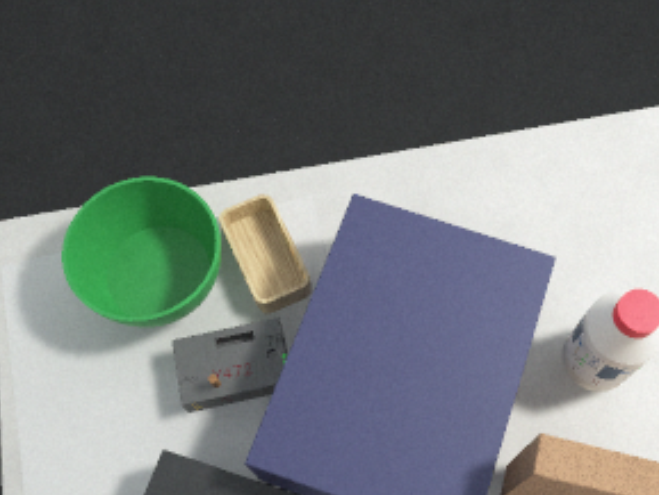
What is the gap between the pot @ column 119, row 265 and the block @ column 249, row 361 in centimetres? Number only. 1.3
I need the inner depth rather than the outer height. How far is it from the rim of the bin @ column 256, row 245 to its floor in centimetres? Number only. 2.1
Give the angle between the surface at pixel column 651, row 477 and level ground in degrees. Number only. 0
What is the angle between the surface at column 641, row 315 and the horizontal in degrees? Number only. 1
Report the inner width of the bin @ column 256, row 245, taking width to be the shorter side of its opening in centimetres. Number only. 3.9
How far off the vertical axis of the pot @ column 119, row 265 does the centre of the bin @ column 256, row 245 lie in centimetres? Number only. 8.7
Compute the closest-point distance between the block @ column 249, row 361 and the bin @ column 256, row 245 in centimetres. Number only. 1.3
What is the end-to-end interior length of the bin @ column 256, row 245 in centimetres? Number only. 8.1
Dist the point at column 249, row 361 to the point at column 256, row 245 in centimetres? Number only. 10.6
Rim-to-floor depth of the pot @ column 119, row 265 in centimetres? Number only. 5.2
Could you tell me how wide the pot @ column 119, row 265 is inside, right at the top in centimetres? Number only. 11.0
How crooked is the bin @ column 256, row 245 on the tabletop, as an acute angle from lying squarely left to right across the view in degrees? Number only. 66
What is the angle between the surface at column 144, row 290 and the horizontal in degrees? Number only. 0
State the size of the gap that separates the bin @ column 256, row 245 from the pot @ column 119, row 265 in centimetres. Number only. 0.7
